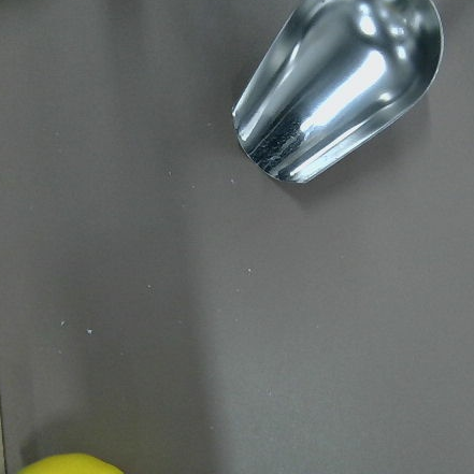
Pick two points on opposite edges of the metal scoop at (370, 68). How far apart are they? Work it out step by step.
Physical size ≈ 9.6 cm
Opposite edges: (293, 14), (416, 101)
Size in pixels = sqrt((416 - 293)^2 + (101 - 14)^2) = 151 px
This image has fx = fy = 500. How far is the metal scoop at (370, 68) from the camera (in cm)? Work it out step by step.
Depth = focal length * physical size / size in pixels = 500 * 9.6 / 151 = 31.8 cm
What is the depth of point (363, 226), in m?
0.35
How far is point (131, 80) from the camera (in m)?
0.35
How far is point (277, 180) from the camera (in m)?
0.35
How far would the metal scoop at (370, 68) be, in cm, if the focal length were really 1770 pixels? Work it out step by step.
Depth = focal length * physical size / size in pixels = 1770 * 9.6 / 151 = 112.5 cm
